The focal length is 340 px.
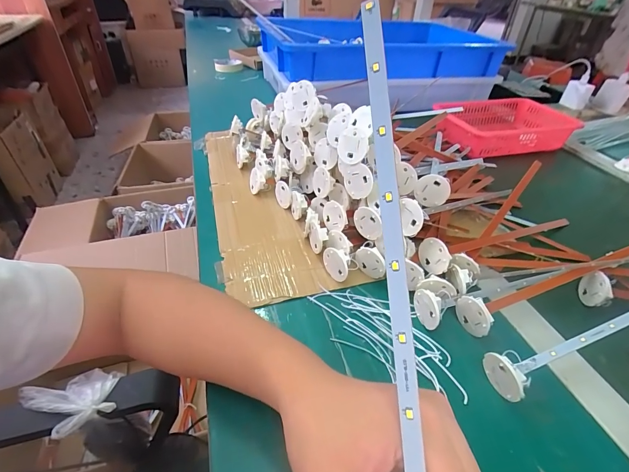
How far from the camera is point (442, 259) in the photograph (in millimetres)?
347

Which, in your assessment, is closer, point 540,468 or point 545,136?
point 540,468

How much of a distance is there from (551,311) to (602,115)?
62.8 centimetres

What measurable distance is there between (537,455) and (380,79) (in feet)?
0.950

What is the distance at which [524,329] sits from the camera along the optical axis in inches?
13.44

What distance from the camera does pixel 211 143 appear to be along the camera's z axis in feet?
2.045

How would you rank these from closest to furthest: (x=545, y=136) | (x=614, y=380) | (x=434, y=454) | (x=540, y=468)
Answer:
(x=434, y=454) → (x=540, y=468) → (x=614, y=380) → (x=545, y=136)

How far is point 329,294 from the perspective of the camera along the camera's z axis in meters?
0.369

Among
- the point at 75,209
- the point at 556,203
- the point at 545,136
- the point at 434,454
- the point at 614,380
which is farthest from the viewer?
the point at 75,209

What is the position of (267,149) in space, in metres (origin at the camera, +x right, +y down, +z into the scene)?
(-0.080, -0.146, 0.573)

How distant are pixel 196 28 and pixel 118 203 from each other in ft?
2.769

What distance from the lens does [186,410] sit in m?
0.911

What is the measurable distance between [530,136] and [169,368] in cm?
70.2

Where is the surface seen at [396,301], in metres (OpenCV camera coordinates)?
(0.039, 0.031, 0.161)

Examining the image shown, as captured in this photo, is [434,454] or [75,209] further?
[75,209]

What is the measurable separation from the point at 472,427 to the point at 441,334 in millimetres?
83

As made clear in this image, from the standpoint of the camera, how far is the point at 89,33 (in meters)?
1.801

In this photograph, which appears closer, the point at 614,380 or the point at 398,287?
the point at 398,287

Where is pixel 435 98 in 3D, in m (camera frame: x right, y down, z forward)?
(0.288, -0.328, 0.809)

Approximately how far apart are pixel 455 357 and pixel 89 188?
183.6 cm

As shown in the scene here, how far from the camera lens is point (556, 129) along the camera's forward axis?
2.083 feet

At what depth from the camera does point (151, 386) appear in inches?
17.20

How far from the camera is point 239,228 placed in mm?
455
